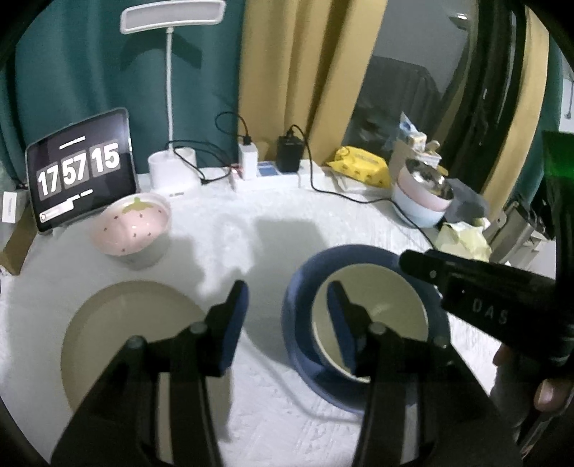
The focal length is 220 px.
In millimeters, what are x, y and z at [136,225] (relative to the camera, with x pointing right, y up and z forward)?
(-230, 11, 285)

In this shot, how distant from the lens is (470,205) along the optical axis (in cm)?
38.6

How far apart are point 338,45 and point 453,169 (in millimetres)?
927

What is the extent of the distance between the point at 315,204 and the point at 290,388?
1.015ft

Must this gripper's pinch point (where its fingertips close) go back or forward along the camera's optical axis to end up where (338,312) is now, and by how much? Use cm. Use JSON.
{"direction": "back", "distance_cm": 3.6}

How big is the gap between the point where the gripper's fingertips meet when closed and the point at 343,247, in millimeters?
109

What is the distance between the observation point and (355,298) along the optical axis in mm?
197

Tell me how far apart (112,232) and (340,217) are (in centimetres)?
37.7

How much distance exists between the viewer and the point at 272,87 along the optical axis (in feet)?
1.079

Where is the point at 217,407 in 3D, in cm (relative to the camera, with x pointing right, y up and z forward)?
(-5.7, -14.7, 13.5)

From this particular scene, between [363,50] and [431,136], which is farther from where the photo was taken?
[431,136]

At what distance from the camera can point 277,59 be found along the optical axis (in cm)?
28.2

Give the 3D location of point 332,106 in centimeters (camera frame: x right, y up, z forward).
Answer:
(9.3, 24.8, 38.0)

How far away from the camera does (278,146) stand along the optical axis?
407 mm

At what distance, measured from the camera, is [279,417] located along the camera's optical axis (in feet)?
0.511

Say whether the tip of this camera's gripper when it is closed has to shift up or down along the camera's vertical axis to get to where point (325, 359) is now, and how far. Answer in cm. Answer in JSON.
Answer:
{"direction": "down", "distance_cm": 6.4}

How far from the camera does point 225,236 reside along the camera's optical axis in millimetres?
317

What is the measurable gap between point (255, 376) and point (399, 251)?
0.293 metres

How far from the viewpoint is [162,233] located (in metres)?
0.234

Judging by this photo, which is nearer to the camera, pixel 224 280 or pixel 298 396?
pixel 298 396

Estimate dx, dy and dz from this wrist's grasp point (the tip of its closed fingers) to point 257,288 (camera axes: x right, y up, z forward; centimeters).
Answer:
(-3.5, -3.5, 13.3)

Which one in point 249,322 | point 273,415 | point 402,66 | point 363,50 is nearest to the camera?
point 273,415

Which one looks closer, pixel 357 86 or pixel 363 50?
pixel 363 50

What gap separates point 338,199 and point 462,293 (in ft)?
1.198

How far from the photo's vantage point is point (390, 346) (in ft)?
0.211

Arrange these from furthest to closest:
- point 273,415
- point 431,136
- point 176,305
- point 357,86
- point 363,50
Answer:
point 431,136 > point 357,86 > point 363,50 > point 176,305 > point 273,415

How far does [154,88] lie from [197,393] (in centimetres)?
41.9
